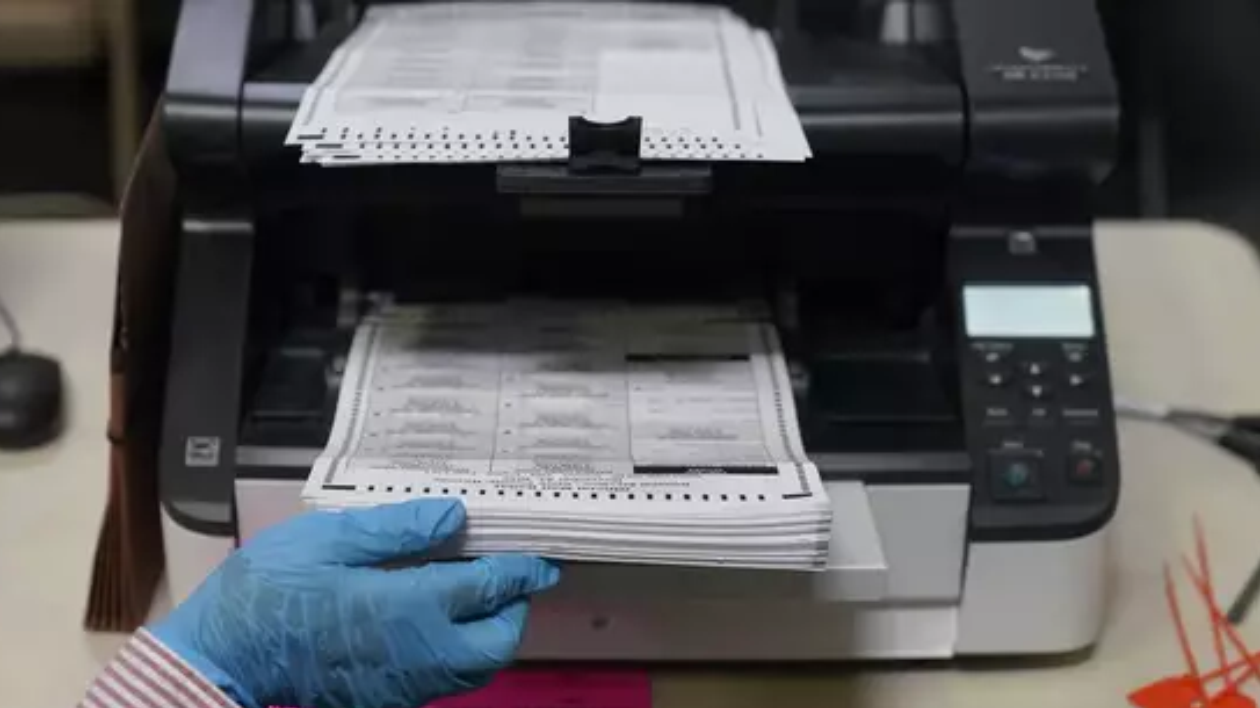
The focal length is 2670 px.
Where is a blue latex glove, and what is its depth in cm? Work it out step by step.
Position in the image: (353, 616)
Endpoints: (154, 634), (558, 579)
Apparent size = sqrt((558 - 154)^2 + (634 - 579)^2) = 408 px
Physical size: about 16.7 cm
Distance = focal length * physical size / apparent size = 2670 * 16.7 / 408 = 109.3 cm
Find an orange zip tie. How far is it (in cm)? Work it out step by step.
Position in the image: (1210, 600)
Endpoints: (1196, 516), (1228, 690)
Apparent size = sqrt((1228 - 1196)^2 + (690 - 516)^2) = 177 px
Physical size: about 8.8 cm
Distance = focal length * physical size / apparent size = 2670 * 8.8 / 177 = 132.7 cm
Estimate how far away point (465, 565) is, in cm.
110.5
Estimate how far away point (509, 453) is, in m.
1.169
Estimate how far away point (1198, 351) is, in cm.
148.5
